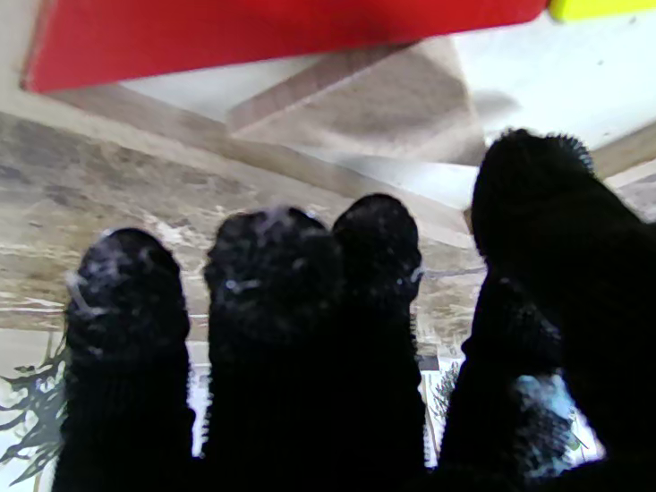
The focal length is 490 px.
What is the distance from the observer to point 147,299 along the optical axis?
0.295 ft

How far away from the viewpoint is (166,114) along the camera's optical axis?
0.376 feet

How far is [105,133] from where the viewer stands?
0.376 feet

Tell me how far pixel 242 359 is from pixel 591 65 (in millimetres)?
101

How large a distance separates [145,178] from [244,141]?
0.051m

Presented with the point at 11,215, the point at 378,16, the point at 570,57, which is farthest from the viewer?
the point at 11,215

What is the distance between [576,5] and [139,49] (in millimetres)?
79

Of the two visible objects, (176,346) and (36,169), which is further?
(36,169)

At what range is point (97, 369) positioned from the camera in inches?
3.59

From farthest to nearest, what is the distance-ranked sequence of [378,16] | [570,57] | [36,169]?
1. [36,169]
2. [570,57]
3. [378,16]

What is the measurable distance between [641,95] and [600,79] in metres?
0.015

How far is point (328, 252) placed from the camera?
85 millimetres

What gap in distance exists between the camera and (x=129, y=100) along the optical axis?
0.111 metres

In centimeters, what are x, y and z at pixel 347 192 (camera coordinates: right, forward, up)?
(0.6, 15.3, 1.7)

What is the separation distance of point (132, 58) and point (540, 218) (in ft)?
0.260

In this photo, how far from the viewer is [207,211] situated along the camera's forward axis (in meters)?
0.181

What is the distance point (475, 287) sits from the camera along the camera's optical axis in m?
0.272

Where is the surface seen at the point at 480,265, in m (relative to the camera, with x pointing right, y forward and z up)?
(0.075, 0.240, -0.009)

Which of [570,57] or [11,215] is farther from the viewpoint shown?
[11,215]

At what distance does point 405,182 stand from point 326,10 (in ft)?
0.256

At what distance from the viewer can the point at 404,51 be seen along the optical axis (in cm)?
9.6

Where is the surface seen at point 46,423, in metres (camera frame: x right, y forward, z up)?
(-0.173, 0.299, -0.109)

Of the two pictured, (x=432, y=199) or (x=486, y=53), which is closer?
(x=486, y=53)
